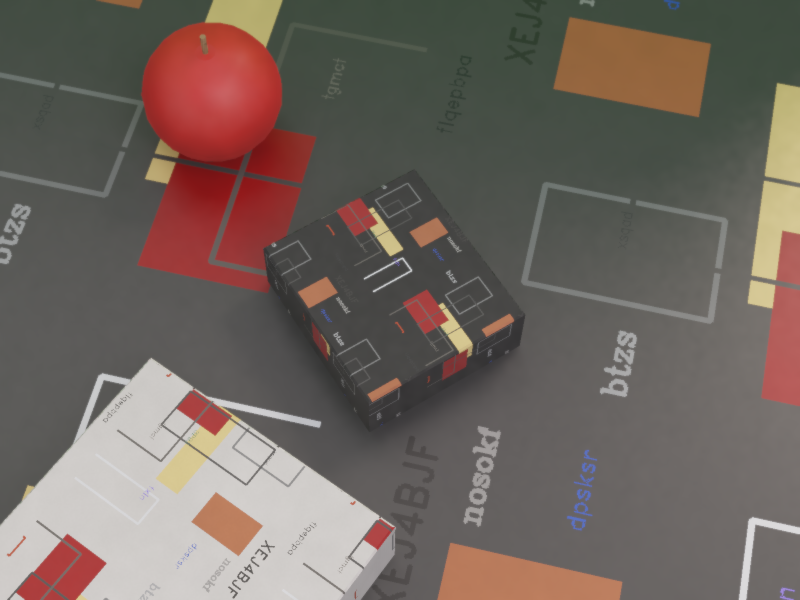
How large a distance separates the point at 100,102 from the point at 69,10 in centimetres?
5.7

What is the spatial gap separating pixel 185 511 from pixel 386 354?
0.100m

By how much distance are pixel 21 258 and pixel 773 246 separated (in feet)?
1.070

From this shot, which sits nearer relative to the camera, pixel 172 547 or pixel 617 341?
pixel 172 547

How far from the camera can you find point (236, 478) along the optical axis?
0.532 meters

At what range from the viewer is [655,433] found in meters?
0.579

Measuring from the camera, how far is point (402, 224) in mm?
590

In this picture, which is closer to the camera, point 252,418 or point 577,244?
point 252,418

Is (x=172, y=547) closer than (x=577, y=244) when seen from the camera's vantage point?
Yes

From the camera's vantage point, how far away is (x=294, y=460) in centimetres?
53.6

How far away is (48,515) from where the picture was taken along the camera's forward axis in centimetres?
52.5

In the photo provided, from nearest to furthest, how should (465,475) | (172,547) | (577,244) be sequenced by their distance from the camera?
(172,547) → (465,475) → (577,244)

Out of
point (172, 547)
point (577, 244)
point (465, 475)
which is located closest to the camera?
point (172, 547)

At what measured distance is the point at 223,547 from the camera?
0.520m

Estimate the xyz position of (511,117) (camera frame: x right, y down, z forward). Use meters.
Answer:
(0.051, -0.084, 0.653)

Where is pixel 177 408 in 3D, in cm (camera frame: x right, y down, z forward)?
(-8.5, 4.2, 54.6)

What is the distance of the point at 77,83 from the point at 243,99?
104mm

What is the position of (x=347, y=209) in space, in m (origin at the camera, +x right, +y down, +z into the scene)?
(-0.022, -0.038, 0.593)

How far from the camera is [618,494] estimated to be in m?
0.566

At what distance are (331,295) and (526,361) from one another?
0.285ft

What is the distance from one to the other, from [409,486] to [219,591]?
0.305ft

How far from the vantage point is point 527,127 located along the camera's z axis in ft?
2.133

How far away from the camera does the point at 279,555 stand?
51.8 cm
